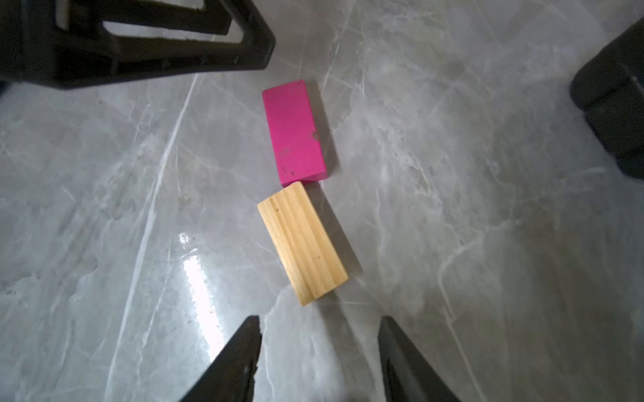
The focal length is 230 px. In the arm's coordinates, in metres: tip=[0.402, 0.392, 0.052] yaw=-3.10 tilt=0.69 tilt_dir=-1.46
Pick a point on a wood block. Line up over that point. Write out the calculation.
Wood block: at (316, 272)
Spot straight below the gripper: (325, 308)
Offset right in the picture: about -0.004 m
Offset up in the picture: about 0.020 m
Picture right, in the arm's axes = (cos(yaw), sin(yaw)) = (cos(-3.10), sin(-3.10)) = (-0.999, -0.042)
Picture up, in the arm's axes = (-sin(yaw), cos(yaw)) = (0.042, -0.999)
Move = offset right * picture right + offset up * picture up = -0.004 * (-0.999, -0.042) + 0.020 * (0.042, -0.999) = (0.005, -0.020) m
Goal = tip + move = (0.402, 0.392) + (0.005, -0.020) = (0.407, 0.372) m
Length of the move = sqrt(0.005^2 + (-0.020)^2) = 0.021 m
Lined up already (within 0.02 m)? 0.021 >= 0.02, so no
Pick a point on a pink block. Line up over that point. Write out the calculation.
Pink block: at (289, 115)
Spot straight below the gripper: (325, 308)
Offset right in the picture: about -0.022 m
Offset up in the picture: about 0.107 m
Picture right, in the arm's axes = (cos(yaw), sin(yaw)) = (cos(-3.10), sin(-3.10)) = (-0.999, -0.042)
Picture up, in the arm's axes = (-sin(yaw), cos(yaw)) = (0.042, -0.999)
Move = offset right * picture right + offset up * picture up = -0.022 * (-0.999, -0.042) + 0.107 * (0.042, -0.999) = (0.026, -0.106) m
Goal = tip + move = (0.402, 0.392) + (0.026, -0.106) = (0.428, 0.286) m
Length of the move = sqrt(0.026^2 + (-0.106)^2) = 0.109 m
Lined up already (within 0.02 m)? 0.109 >= 0.02, so no
